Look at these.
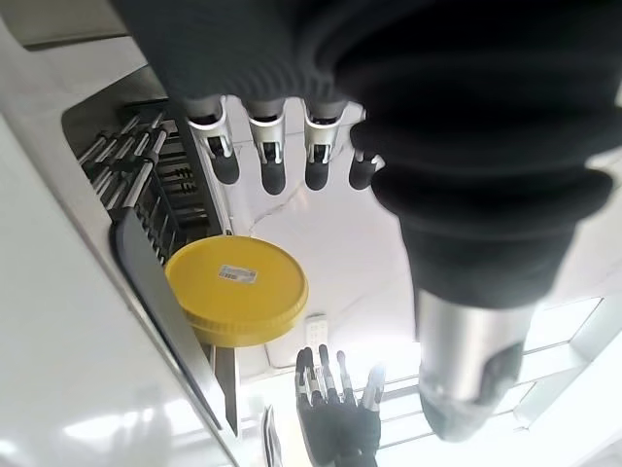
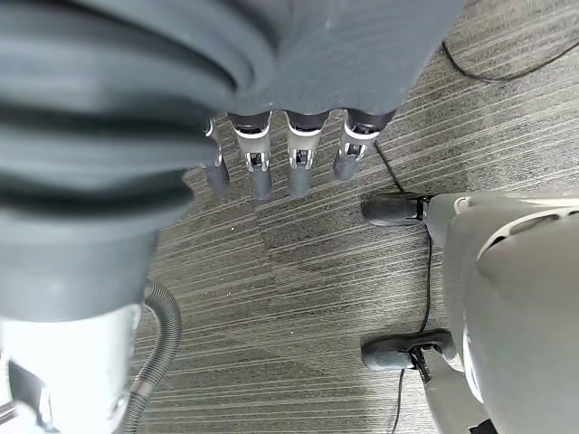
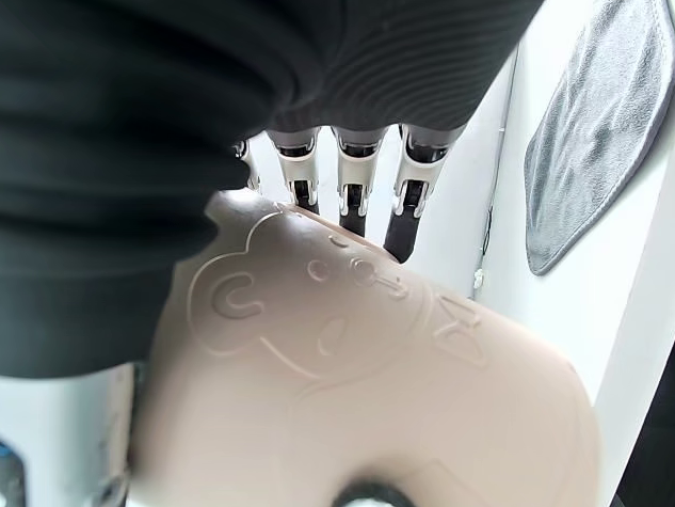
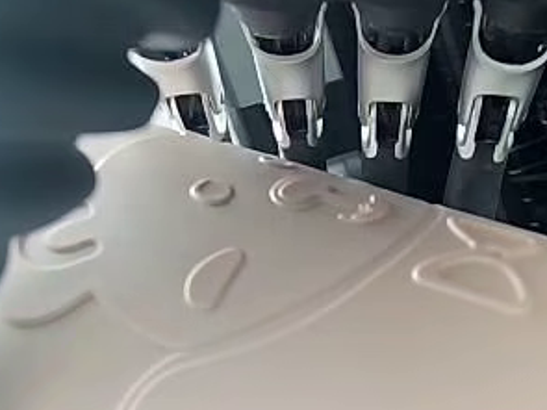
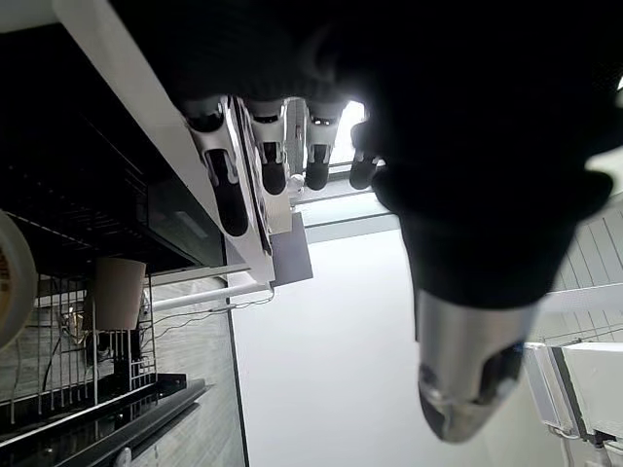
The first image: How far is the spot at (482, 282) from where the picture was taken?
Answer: Close to 2.5 inches.
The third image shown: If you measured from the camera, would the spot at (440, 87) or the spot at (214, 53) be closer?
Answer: It looks like the spot at (214, 53) is nearer.
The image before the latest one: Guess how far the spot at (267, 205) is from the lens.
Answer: It's 4.4 inches away.
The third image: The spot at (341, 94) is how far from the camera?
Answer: About 3.0 inches.
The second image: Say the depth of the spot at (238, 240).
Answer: The camera is 27.8 inches from the spot at (238, 240).
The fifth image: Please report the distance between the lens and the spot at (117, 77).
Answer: I'd estimate 6.0 inches.
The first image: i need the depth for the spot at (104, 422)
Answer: It's 5.0 inches away.
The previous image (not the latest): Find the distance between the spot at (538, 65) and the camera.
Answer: Depth: 5.1 inches.
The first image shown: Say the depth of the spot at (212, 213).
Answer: It's about 19.6 inches away.
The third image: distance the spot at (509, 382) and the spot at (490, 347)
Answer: Straight line: 0.3 inches.
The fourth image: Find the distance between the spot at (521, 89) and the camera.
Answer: 5.3 inches, roughly.
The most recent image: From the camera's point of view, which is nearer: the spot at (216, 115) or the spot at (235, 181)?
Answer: The spot at (216, 115), by the look of it.
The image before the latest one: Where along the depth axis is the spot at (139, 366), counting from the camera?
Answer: 3.6 inches or so.
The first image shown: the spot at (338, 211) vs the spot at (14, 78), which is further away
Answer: The spot at (338, 211) is the farther one.
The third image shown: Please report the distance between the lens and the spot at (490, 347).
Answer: 3.2 inches, roughly.
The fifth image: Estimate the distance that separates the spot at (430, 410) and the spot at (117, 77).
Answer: Roughly 7.8 inches.
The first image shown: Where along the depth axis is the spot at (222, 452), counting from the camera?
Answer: Roughly 10.5 inches.
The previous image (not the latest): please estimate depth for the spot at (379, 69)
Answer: The depth is 5.5 inches.
